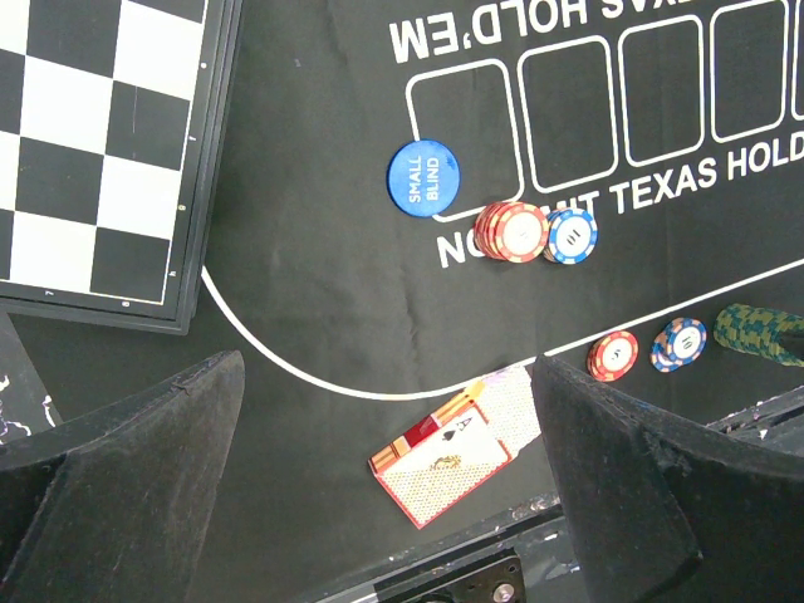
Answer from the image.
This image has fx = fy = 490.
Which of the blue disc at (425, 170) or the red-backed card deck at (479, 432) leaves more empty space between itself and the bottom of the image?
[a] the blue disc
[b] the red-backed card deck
a
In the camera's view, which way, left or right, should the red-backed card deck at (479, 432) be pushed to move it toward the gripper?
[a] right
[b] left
b
